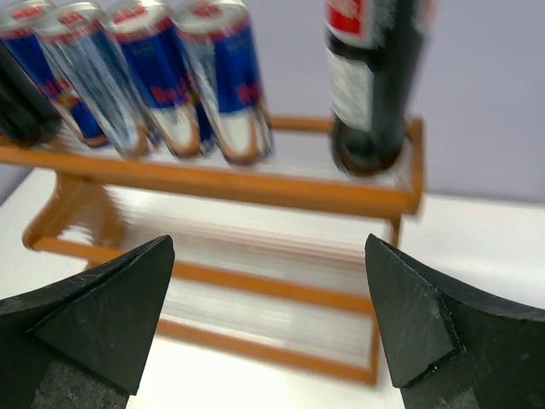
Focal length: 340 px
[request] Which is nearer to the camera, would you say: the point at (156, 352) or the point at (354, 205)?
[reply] The point at (354, 205).
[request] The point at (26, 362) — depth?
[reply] 6.6 cm.
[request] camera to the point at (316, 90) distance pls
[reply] 51.8 cm.
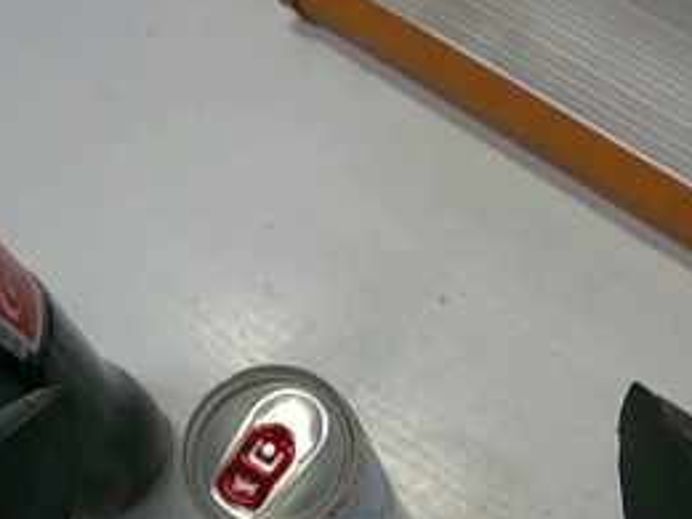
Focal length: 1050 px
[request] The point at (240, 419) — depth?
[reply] 30.1 cm.
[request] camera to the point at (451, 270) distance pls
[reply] 45.6 cm.
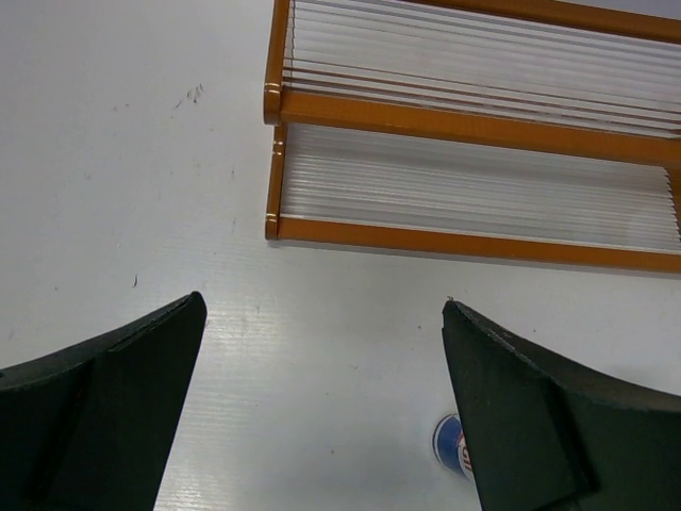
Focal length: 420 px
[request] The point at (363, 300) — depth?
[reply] 41.5 cm.
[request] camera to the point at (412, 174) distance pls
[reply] 46.2 cm.
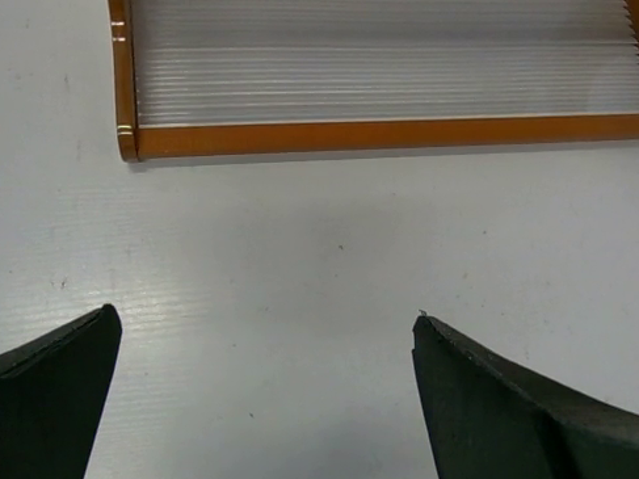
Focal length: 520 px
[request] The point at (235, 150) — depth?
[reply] 38.6 cm.
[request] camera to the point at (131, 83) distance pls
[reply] 36.5 cm.
